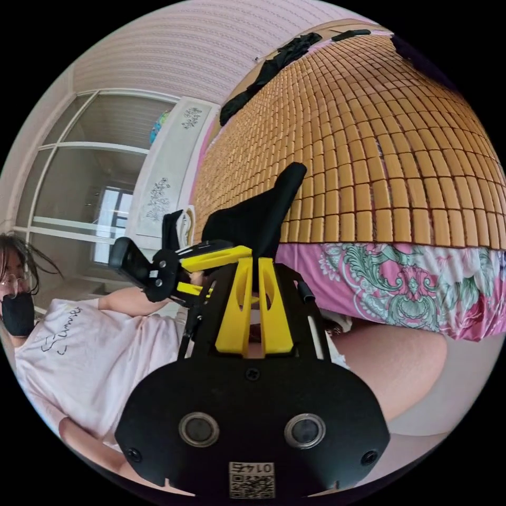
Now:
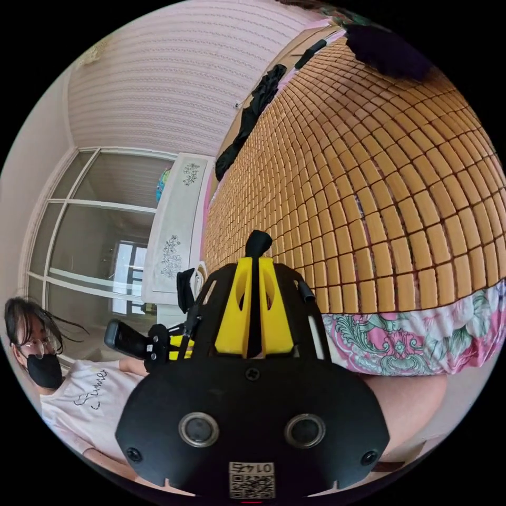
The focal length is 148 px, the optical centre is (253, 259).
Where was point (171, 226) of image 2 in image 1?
[162, 168]
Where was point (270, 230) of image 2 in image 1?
[278, 164]
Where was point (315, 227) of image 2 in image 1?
[331, 160]
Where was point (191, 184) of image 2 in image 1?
[190, 128]
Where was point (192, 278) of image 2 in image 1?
[179, 220]
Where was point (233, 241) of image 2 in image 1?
[231, 179]
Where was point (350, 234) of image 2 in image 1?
[368, 167]
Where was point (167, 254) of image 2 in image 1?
[155, 197]
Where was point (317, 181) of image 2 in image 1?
[338, 122]
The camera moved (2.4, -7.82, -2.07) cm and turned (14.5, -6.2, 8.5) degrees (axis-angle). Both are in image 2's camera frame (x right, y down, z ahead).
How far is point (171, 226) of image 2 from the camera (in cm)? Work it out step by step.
Same point in image 1: (162, 168)
Lens distortion: too large to triangulate
Depth by eye ≈ 139.4 cm
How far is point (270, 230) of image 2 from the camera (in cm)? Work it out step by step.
Same point in image 1: (278, 164)
Lens distortion: too large to triangulate
Depth by eye ≈ 37.3 cm
